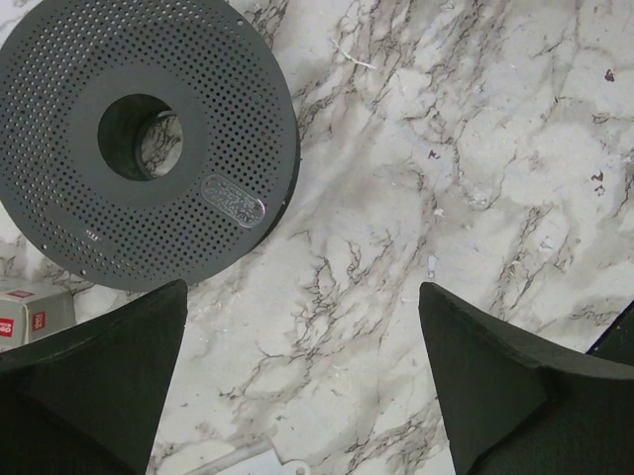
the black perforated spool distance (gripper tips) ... 8.2 inches
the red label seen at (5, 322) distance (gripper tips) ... 9.8 inches
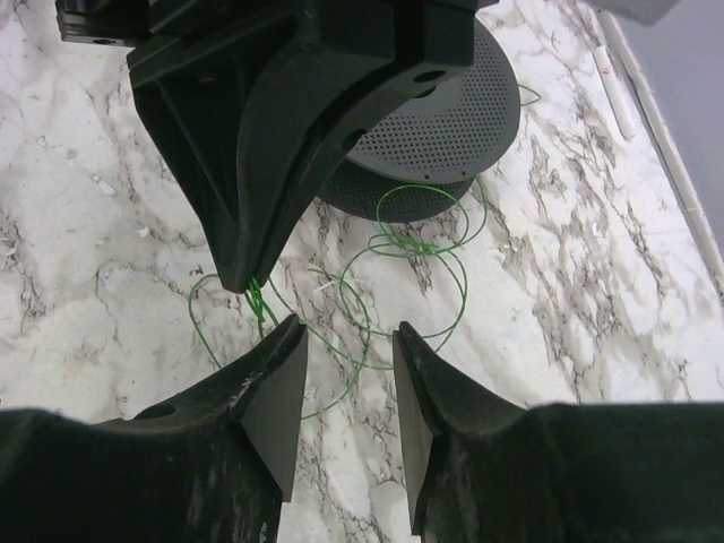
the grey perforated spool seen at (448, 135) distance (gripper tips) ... 8.8 inches
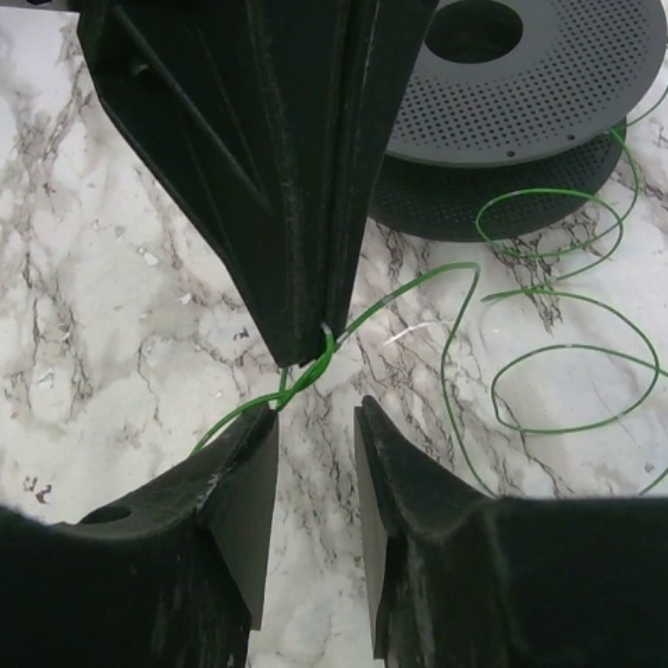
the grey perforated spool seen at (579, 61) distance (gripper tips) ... 9.8 inches
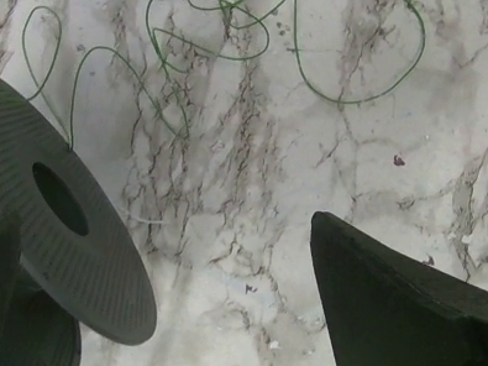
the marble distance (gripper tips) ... 12.2 inches
